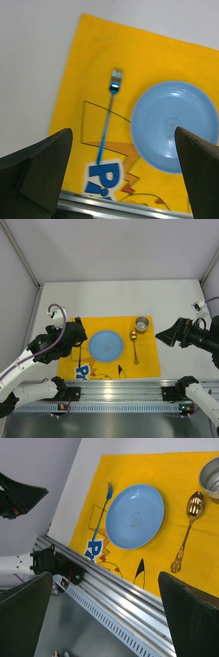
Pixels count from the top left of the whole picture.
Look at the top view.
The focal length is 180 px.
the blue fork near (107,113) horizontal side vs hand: left
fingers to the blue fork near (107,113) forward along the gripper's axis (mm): 166
